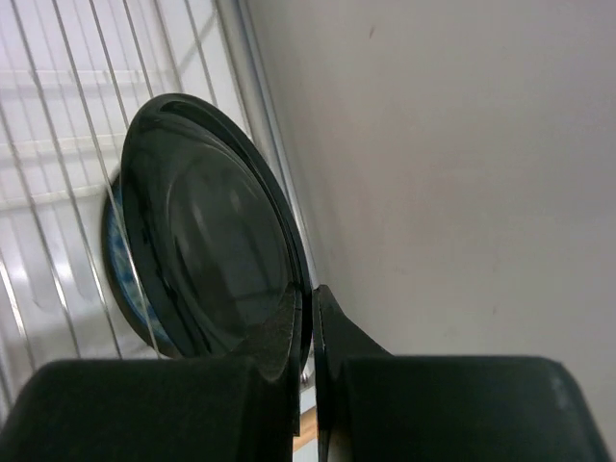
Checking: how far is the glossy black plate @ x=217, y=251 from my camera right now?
19.0 centimetres.
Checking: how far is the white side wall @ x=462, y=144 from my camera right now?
28.9 centimetres.
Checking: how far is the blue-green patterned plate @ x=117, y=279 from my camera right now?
30.3 centimetres.
